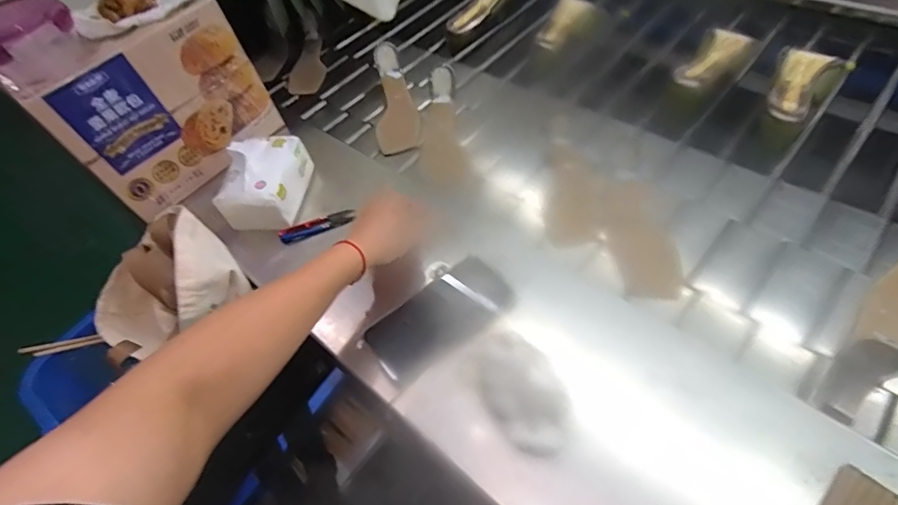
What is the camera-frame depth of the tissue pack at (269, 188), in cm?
64.3
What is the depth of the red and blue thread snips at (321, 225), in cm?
63.4
